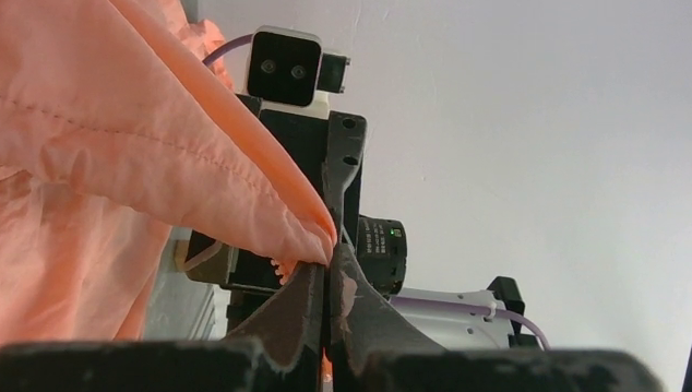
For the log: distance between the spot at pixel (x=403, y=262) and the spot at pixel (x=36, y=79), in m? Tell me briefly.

Close to 0.246 m.

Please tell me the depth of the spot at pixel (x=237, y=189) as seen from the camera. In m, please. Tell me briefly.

0.137 m.

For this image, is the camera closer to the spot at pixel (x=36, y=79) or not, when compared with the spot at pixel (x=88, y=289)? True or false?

True.

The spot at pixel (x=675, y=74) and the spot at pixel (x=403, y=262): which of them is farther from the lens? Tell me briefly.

The farther one is the spot at pixel (x=675, y=74).

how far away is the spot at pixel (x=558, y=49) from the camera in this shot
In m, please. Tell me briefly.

Close to 0.790 m.

